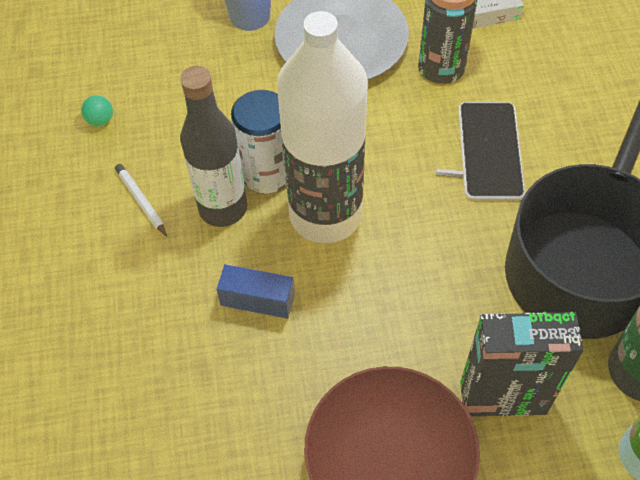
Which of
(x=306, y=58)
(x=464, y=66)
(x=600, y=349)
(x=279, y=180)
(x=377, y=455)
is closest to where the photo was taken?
(x=306, y=58)

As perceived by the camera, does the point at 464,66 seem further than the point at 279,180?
Yes

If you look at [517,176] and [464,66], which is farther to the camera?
[464,66]

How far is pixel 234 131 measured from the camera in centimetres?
94.5

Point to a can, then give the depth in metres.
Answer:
[260, 140], 0.977 metres

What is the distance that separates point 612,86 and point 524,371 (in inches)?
19.63

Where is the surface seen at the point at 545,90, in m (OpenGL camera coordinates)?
(0.293, 0.194, -1.146)

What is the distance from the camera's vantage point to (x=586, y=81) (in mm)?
1153

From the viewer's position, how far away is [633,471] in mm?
879

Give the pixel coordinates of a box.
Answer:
(519, 363)

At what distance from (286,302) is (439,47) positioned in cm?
38.5

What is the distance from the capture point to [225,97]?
1152 mm

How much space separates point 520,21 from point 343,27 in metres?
0.243

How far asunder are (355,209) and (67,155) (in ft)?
1.247

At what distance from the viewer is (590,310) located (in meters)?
0.903

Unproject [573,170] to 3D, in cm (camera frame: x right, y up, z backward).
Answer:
(28.0, 7.7, -97.2)

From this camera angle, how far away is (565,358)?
0.793m

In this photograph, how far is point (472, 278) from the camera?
1006mm

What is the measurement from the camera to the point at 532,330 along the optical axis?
2.594ft
